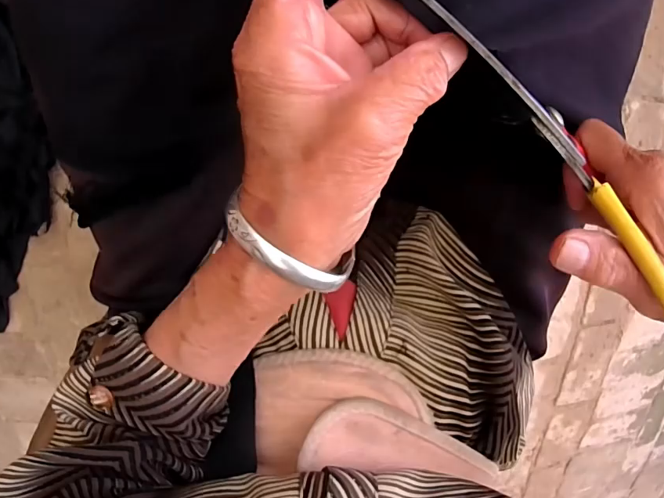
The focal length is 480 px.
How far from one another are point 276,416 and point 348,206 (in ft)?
0.531

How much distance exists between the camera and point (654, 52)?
666mm

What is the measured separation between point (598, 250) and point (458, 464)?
0.630 feet

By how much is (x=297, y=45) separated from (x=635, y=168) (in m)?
0.155

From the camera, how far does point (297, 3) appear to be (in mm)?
150

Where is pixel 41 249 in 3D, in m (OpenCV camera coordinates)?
(-0.526, -0.001, 0.756)

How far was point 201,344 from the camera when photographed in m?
0.202

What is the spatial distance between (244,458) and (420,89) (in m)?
0.217

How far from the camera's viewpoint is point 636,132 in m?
0.724

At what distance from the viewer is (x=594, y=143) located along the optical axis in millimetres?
203

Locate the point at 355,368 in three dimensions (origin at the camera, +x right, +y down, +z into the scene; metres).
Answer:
(0.014, 0.070, 0.279)

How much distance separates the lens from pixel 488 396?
11.78 inches

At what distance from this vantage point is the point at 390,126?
0.155 meters

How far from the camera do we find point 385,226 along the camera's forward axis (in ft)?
1.169

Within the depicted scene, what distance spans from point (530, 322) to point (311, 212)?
0.242 meters

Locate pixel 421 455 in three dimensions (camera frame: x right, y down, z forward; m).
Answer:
(0.054, 0.128, 0.275)

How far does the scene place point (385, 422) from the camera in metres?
0.274
